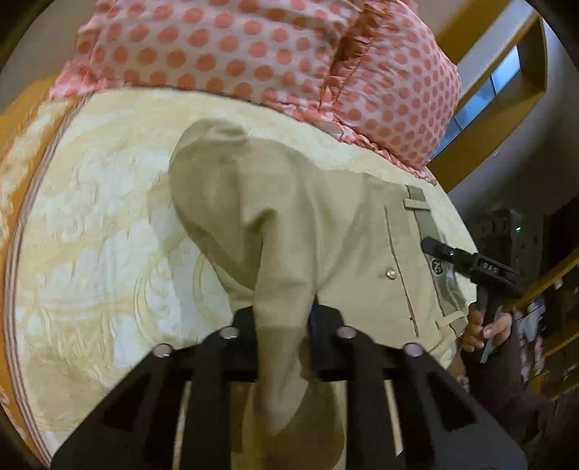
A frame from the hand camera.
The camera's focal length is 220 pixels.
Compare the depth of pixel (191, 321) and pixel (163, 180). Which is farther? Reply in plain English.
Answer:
Ranking pixel (191, 321) and pixel (163, 180) by depth, the farther comes out as pixel (163, 180).
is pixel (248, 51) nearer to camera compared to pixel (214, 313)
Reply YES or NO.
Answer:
NO
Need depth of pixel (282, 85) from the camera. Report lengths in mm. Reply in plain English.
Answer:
Pixel (282, 85) sits 296 mm from the camera.
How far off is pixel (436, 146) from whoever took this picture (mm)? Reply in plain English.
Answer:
The scene depth at pixel (436, 146) is 501 mm.
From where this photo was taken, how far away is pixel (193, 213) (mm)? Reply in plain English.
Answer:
The distance between the camera and pixel (193, 213) comes out to 136 mm.
